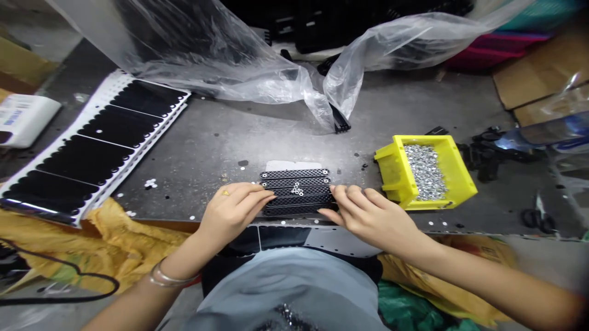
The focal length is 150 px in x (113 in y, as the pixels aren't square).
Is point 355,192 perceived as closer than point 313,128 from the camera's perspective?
Yes

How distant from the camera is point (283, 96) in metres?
0.307

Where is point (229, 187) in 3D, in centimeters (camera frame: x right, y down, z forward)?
(-8.7, 4.1, 21.4)

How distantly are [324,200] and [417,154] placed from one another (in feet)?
0.733

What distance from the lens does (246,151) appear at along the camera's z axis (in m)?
0.323

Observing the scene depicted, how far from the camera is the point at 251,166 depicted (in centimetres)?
31.2

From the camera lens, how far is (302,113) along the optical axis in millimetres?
365

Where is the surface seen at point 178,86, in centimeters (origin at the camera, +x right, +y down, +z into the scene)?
(-24.7, -23.5, 32.5)

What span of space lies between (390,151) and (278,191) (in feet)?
0.804

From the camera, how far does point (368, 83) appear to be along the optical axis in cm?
41.2

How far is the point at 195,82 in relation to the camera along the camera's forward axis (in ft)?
1.069

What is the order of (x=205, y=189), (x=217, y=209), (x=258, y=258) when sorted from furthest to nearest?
(x=258, y=258) > (x=205, y=189) > (x=217, y=209)

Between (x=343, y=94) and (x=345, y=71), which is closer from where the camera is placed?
(x=345, y=71)

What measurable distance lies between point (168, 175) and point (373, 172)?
433 mm

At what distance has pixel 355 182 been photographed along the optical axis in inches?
12.39

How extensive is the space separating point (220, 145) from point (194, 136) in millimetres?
65

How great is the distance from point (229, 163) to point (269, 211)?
0.515 feet

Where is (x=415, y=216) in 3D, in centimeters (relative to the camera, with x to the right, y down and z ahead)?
(26.5, 14.0, 30.7)

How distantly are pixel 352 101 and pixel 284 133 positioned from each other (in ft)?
0.674

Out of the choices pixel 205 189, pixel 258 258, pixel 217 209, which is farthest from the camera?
pixel 258 258

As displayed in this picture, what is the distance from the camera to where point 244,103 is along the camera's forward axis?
1.175 feet

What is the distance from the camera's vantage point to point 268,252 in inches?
13.14
